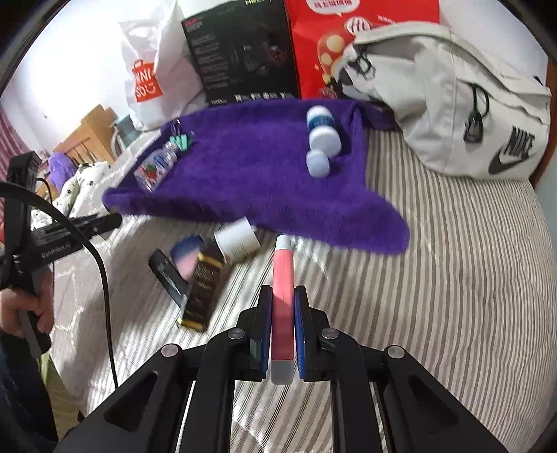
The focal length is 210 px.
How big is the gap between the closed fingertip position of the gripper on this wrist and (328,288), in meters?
0.049

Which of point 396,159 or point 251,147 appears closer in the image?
point 396,159

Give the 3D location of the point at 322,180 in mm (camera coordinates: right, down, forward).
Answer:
(42, -60, 219)

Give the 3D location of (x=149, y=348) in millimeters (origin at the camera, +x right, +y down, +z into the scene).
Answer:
(-125, 105, 153)

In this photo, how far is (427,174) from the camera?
0.694ft

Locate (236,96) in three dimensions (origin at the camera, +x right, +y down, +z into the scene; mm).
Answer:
(-96, -291, 366)

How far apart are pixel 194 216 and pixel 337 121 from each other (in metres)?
0.222

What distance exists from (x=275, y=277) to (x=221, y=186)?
0.163m

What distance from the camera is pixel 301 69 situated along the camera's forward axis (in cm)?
27.7

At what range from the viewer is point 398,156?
232 millimetres

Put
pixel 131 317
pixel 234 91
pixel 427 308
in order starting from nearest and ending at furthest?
pixel 427 308 < pixel 131 317 < pixel 234 91

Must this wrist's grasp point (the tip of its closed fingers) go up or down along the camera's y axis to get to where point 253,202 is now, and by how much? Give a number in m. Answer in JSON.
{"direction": "up", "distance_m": 0.065}

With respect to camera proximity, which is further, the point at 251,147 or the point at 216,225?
the point at 251,147

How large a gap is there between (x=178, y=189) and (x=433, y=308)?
314mm

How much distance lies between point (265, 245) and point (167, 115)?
41.9 centimetres

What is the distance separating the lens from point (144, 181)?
254 millimetres

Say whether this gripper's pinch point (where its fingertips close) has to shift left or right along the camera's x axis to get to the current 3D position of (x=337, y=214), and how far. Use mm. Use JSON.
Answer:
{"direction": "right", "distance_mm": 40}

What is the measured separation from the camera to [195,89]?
0.360 m

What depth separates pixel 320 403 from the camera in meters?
0.116

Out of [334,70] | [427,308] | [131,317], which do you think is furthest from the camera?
[334,70]

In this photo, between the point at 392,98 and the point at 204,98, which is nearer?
the point at 392,98

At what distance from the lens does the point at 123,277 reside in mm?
201

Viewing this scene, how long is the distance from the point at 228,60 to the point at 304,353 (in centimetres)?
45.0

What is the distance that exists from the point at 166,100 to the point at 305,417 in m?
0.549

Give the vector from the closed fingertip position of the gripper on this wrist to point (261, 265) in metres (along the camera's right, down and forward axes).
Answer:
(-0.019, -0.012, 0.055)

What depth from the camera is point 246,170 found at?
24.8 centimetres

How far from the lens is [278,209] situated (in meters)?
0.171
